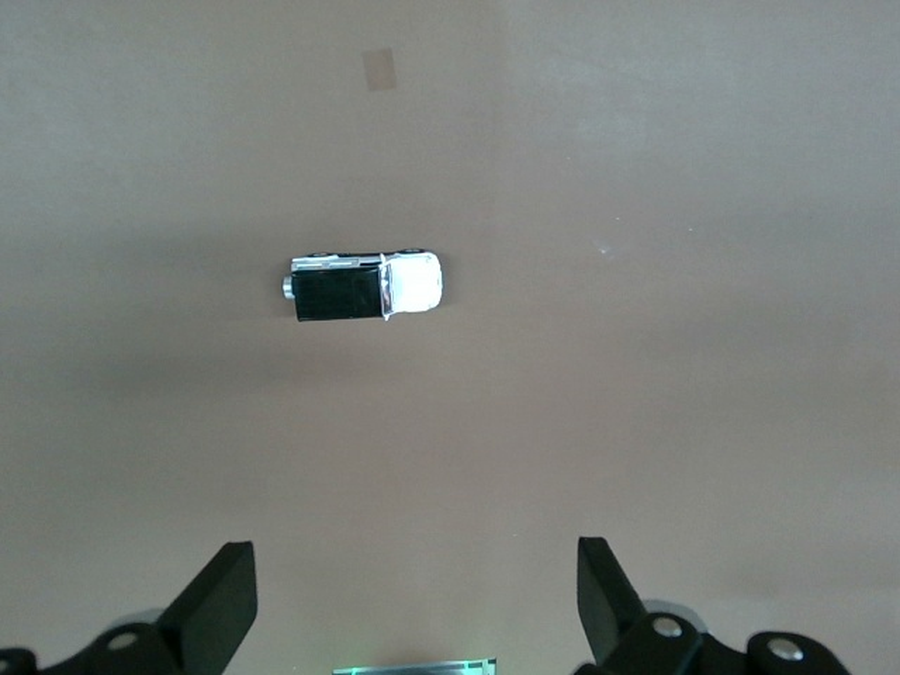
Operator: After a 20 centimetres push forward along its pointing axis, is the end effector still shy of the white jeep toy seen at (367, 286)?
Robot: Yes
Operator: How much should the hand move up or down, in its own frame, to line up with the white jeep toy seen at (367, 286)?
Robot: Move the gripper 8.4 centimetres up.
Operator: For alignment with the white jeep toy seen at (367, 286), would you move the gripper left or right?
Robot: The answer is left.
